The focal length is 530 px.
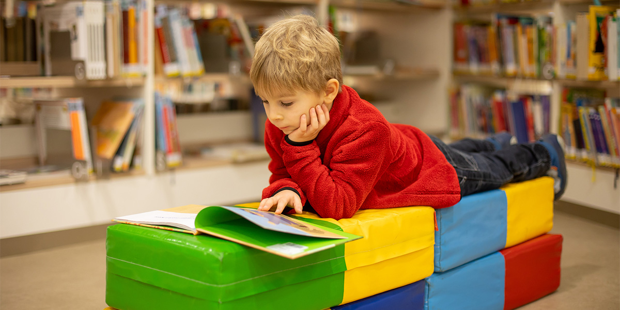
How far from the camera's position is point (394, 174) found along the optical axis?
139cm

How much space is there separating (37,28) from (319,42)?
1.68 meters

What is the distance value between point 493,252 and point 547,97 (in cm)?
166

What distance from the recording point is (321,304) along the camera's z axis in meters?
1.08

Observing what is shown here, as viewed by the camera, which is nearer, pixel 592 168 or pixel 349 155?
pixel 349 155

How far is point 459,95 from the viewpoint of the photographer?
11.2 feet

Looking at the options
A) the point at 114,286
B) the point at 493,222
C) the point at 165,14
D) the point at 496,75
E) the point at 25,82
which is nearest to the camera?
the point at 114,286

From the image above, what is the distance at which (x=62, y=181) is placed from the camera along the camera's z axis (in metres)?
2.21

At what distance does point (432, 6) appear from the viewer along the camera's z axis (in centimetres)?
340

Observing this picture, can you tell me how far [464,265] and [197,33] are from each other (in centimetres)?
193

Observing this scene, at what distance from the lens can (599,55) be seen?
7.96 feet

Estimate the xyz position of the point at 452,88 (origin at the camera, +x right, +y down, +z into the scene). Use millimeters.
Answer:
(941, -442, 3482)

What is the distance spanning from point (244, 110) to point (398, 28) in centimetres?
132

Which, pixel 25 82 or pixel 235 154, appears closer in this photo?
pixel 25 82

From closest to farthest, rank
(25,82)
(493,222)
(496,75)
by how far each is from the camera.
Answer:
(493,222) → (25,82) → (496,75)

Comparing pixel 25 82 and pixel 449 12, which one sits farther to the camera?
pixel 449 12

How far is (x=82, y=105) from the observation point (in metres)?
2.23

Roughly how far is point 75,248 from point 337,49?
158 cm

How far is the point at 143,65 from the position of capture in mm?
2420

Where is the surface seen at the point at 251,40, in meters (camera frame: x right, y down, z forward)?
(-0.31, -0.61, 2.82)

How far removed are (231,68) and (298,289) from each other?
1.96 metres

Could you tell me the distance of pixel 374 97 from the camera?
3.79 m

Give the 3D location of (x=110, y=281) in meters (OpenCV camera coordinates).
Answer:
(-0.42, 0.27, 1.11)
